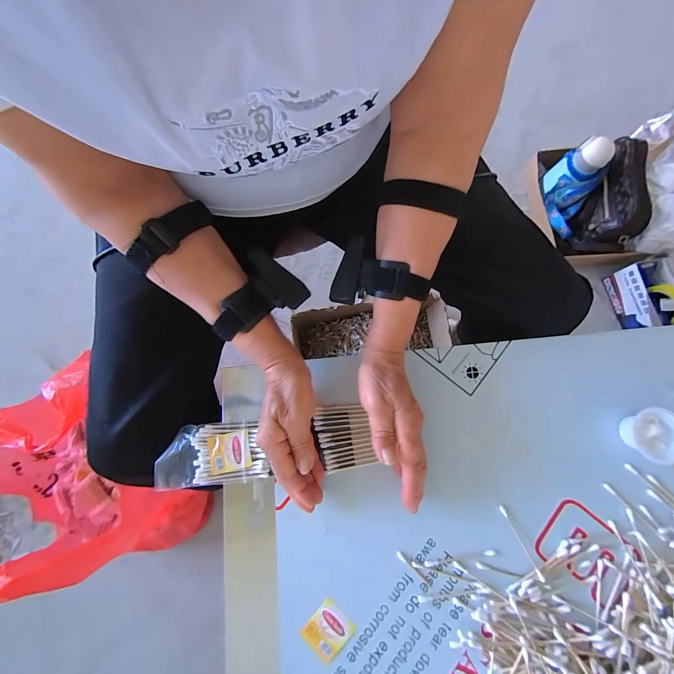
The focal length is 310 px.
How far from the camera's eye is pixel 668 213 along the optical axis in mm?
704

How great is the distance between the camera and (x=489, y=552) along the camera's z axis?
0.32 m

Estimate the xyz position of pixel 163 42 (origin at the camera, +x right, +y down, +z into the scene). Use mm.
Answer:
(-79, -134, 139)

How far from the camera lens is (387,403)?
0.28 meters

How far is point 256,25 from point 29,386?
1.50 metres

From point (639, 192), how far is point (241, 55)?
962mm

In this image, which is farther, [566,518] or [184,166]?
[566,518]

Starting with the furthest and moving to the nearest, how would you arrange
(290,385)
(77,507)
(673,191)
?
1. (673,191)
2. (77,507)
3. (290,385)

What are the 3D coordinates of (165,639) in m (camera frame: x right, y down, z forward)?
(-0.399, 0.705, 0.713)

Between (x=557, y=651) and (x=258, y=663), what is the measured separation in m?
0.28

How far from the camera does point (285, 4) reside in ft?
0.46

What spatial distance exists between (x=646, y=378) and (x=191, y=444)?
52.4 cm

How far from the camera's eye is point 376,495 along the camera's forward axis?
344 millimetres

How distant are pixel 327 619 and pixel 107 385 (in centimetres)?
33.2

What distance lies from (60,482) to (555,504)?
3.008 ft

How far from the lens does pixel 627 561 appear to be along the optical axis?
1.014ft

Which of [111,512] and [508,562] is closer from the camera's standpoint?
[508,562]

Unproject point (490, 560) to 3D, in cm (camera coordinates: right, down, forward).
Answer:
(15.8, 23.0, 31.5)

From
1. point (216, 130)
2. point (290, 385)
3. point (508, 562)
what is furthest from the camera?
point (508, 562)

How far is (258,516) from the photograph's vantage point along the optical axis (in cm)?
33.3

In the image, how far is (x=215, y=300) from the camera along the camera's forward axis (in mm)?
276

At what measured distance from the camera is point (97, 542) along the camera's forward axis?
1.463 ft

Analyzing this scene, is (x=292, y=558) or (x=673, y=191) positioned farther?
(x=673, y=191)
